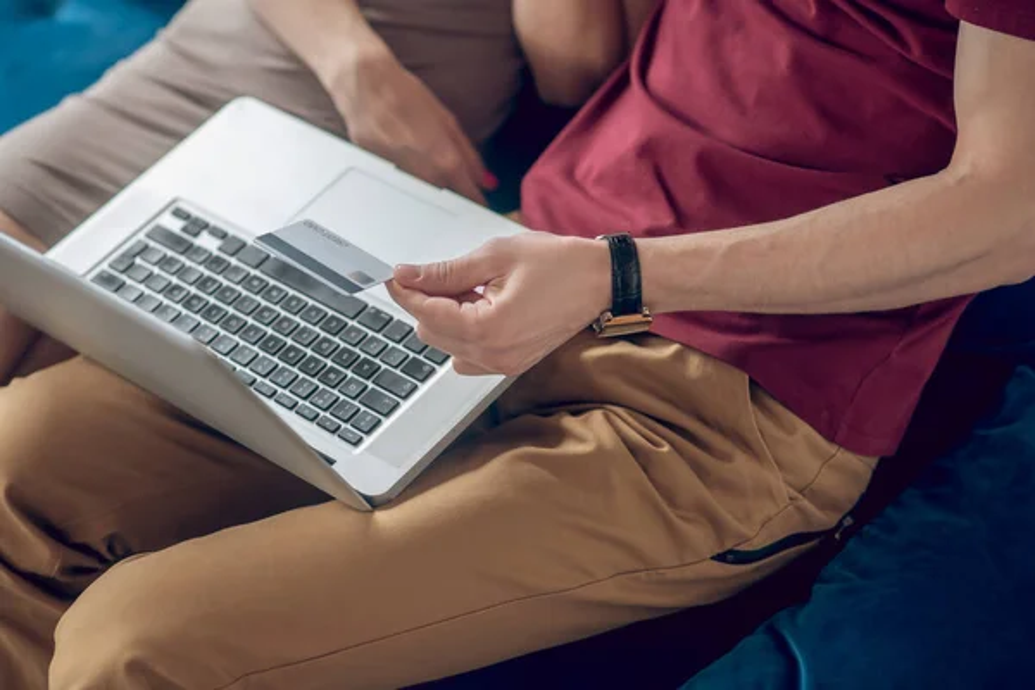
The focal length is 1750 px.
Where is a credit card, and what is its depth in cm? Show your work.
Location: (326, 256)
Endpoints: (261, 235), (387, 280)
Size in pixels = √((387 - 261)² + (280 - 235)²) = 134 px
Real size ≈ 9.1 cm
Distance = focal length · real size / size in pixels = 1750 · 9.1 / 134 = 118.8 cm
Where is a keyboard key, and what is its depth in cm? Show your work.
Location: (314, 288)
Endpoints: (263, 264), (361, 313)
Size in pixels = √((361 - 263)² + (313 - 264)²) = 110 px
Real size ≈ 8.1 cm
Distance = focal length · real size / size in pixels = 1750 · 8.1 / 110 = 128.9 cm
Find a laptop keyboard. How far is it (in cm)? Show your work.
Location: (275, 325)
Endpoints: (130, 245), (409, 397)
Size in pixels = √((409 - 130)² + (397 - 245)²) = 318 px
Real size ≈ 23.4 cm
Distance = focal length · real size / size in pixels = 1750 · 23.4 / 318 = 128.8 cm
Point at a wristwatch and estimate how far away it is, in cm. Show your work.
Location: (623, 290)
Endpoints: (623, 233), (623, 333)
Size in pixels = 333 - 233 = 100 px
Real size ≈ 6.9 cm
Distance = focal length · real size / size in pixels = 1750 · 6.9 / 100 = 120.8 cm
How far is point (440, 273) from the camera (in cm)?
118.6
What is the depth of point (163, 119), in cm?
149.1
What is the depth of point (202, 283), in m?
1.319
